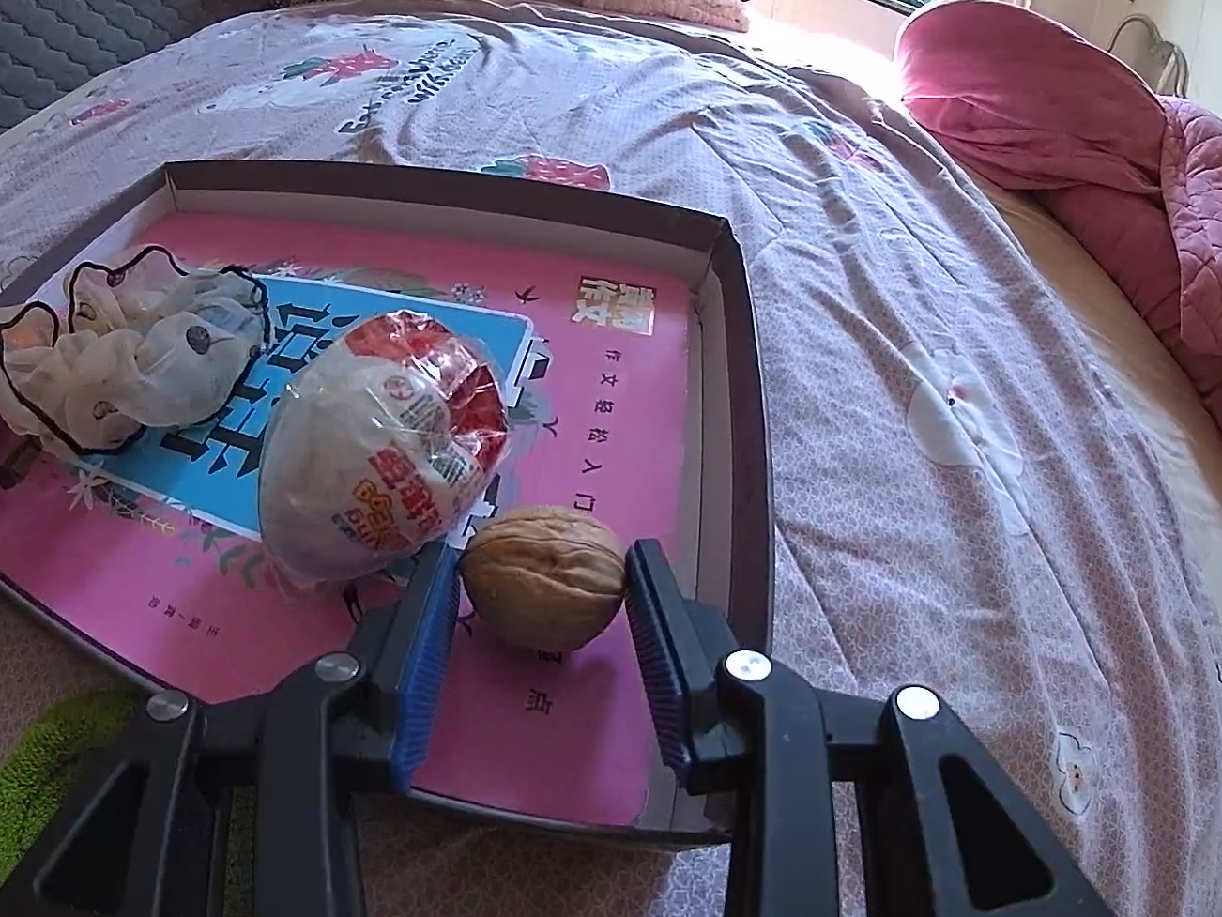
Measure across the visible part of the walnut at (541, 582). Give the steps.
Real span ~ 3.1 cm
Endpoints: (539, 652), (544, 505)
Span in pixels = sqrt((544 - 539)**2 + (652 - 505)**2) = 147 px
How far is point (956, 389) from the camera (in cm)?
20.9
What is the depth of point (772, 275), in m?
0.258
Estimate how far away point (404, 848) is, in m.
0.093
